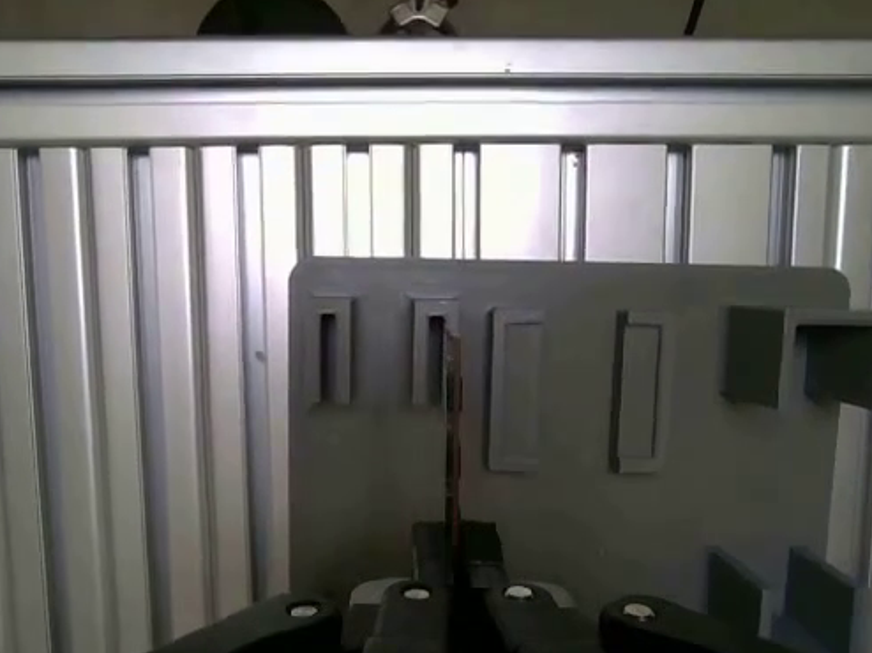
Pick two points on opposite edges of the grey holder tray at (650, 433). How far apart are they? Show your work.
True size ≈ 20.4 cm
Edges: (291, 439), (833, 452)
Size in pixels = sqrt((833 - 291)^2 + (452 - 439)^2) = 542 px
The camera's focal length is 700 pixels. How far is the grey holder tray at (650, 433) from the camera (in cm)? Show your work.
Distance = focal length * true size / size in pixels = 700 * 20.4 / 542 = 26.3 cm
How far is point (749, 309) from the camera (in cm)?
23.5
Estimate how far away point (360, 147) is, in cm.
25.4
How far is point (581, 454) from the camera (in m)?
0.258
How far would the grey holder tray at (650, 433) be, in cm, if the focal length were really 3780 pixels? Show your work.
Distance = focal length * true size / size in pixels = 3780 * 20.4 / 542 = 142.3 cm
